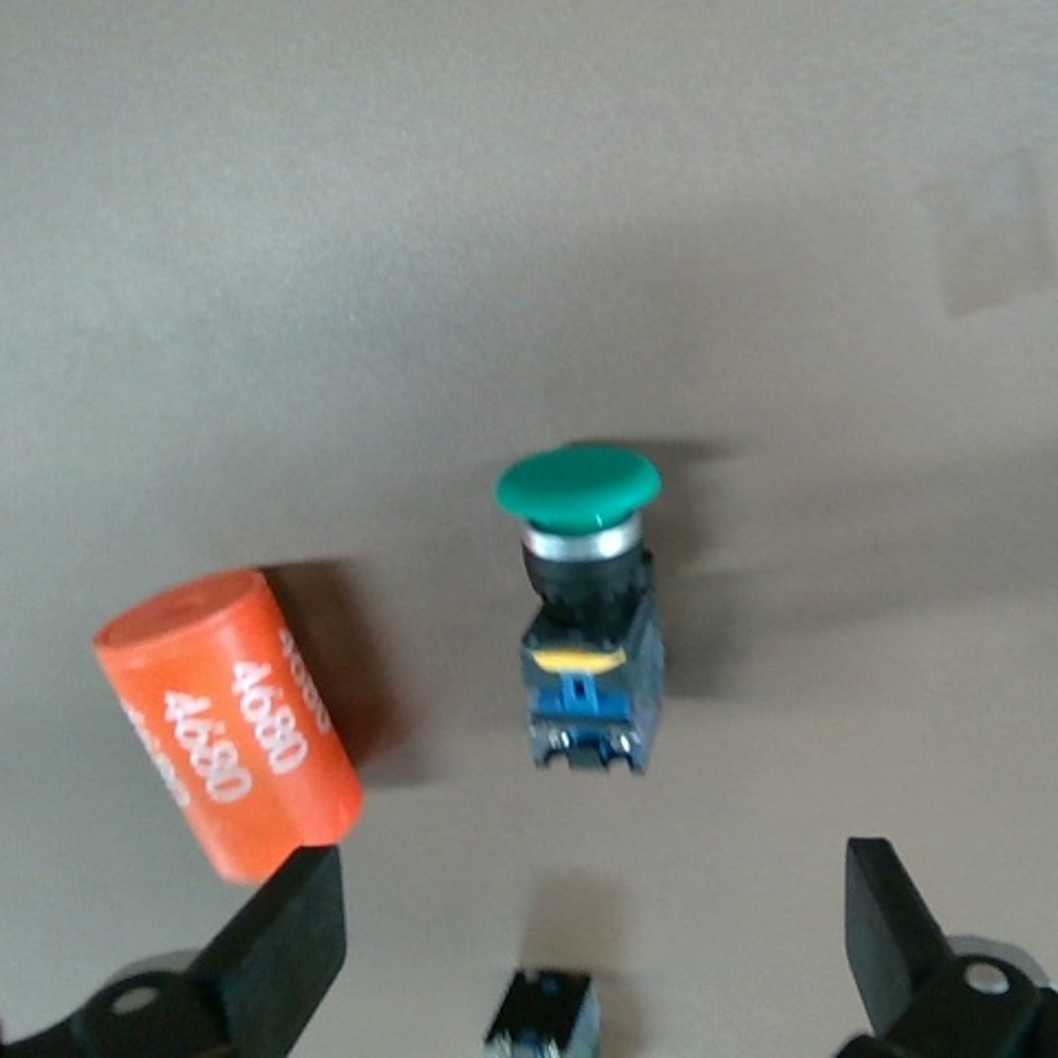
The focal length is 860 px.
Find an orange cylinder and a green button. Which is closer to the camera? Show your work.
Orange cylinder: pixel (201, 662), depth ≈ 22.5 cm
Green button: pixel (574, 490), depth ≈ 19.4 cm
Compare the depths: 19.4 < 22.5
Closer to the camera: green button
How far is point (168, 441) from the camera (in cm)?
24.0
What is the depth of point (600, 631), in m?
0.205
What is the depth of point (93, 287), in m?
0.224
